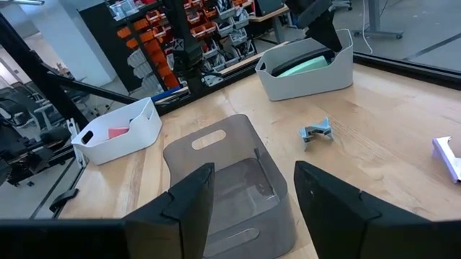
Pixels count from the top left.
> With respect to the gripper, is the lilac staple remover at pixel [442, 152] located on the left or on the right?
Right.
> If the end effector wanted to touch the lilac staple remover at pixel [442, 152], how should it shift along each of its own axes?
22.0 cm right / 5.4 cm down / 13.2 cm forward.
